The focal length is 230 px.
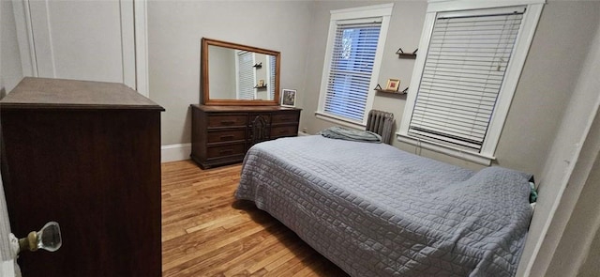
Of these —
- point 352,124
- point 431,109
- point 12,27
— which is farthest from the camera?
point 352,124

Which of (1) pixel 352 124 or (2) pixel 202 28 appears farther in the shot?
(1) pixel 352 124

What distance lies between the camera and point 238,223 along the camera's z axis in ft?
6.24

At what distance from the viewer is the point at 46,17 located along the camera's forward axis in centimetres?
184

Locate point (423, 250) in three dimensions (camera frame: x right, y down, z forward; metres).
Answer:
(0.57, 0.52, 1.09)

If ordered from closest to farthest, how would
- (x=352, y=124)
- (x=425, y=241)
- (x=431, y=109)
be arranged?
(x=425, y=241)
(x=431, y=109)
(x=352, y=124)

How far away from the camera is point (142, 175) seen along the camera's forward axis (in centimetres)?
87

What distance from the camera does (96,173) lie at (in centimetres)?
78

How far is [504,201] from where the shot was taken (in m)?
1.23

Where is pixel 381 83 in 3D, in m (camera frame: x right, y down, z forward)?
(1.06, -0.72, 3.06)

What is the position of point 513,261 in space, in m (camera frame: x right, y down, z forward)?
(0.85, 0.49, 0.94)

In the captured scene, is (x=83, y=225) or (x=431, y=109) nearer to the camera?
(x=83, y=225)

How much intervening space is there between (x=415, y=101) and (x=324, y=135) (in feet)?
3.77

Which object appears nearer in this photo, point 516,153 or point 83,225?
point 83,225

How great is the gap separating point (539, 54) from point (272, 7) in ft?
9.72

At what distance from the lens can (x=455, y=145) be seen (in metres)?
2.53

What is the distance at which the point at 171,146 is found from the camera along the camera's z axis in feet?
9.43

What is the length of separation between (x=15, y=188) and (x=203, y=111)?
2.04 meters

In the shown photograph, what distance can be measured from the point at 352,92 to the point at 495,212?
254 cm

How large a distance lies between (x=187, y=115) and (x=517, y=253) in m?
3.10

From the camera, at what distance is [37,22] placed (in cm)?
180

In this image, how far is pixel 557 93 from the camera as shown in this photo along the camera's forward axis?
1.95 metres

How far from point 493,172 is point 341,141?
4.30ft
